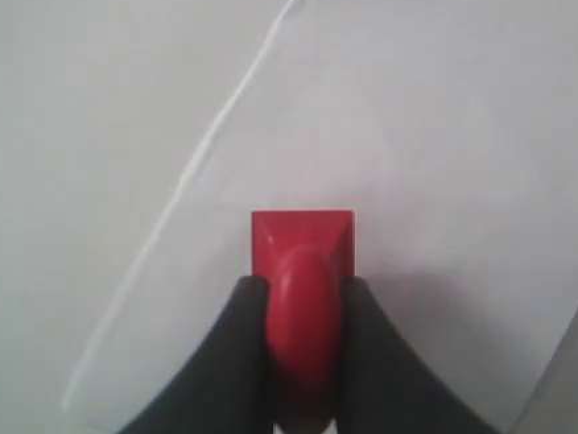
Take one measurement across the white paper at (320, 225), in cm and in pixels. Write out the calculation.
True size ≈ 9.8 cm
Edge pixels: (195, 155), (551, 354)
Apparent size = √((551 − 195)² + (354 − 155)²) = 408 px
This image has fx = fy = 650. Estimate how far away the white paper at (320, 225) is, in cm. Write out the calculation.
Distance from the camera = focal length × true size / apparent size = 650 × 9.8 / 408 = 15.6 cm
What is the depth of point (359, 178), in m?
0.158
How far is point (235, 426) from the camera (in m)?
0.081
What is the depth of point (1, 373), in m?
0.163
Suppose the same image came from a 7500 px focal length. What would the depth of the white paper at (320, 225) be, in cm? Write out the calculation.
Distance from the camera = focal length × true size / apparent size = 7500 × 9.8 / 408 = 180.1 cm
